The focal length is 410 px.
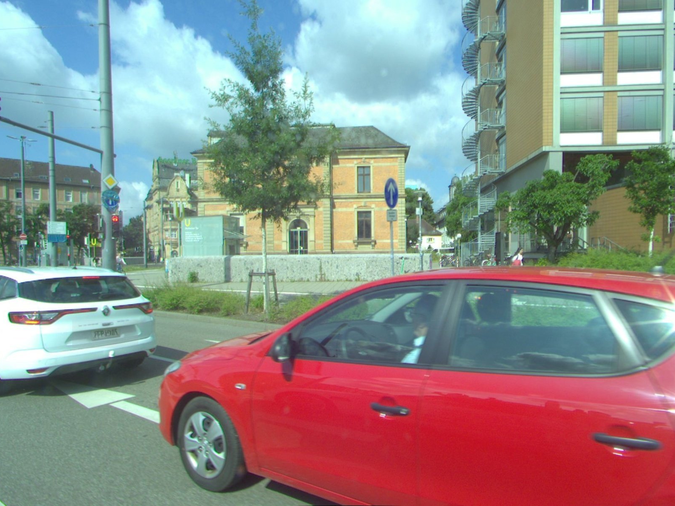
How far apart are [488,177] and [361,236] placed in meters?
13.9

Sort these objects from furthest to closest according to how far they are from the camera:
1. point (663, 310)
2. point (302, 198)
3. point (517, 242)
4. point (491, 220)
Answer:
1. point (491, 220)
2. point (517, 242)
3. point (302, 198)
4. point (663, 310)

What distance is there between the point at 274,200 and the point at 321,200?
179cm

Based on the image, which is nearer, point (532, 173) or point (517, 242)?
point (532, 173)

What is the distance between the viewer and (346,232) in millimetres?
39297

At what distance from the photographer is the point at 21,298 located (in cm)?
484

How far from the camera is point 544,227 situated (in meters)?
24.5

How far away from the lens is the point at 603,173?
20.3 metres

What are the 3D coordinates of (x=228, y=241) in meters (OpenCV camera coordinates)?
(-8.28, -0.85, 31.65)

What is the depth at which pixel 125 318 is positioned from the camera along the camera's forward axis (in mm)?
5238

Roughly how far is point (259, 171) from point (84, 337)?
6639mm

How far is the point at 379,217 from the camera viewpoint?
38975 mm

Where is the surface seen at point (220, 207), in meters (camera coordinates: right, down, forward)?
(-11.32, -4.25, 40.54)

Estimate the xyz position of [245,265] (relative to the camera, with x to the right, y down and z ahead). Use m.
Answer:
(-4.90, 0.66, 22.31)

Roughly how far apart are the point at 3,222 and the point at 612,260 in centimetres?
8680

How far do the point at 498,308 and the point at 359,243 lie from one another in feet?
120

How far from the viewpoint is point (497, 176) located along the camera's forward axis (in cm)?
3618

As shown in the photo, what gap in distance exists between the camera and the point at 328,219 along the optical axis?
3866 cm

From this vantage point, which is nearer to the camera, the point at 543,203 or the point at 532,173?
the point at 543,203

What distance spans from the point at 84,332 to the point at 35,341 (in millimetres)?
454

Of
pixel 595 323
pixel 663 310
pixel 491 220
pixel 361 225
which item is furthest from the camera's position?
pixel 361 225

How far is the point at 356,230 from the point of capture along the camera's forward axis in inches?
1544

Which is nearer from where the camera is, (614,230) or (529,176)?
(614,230)
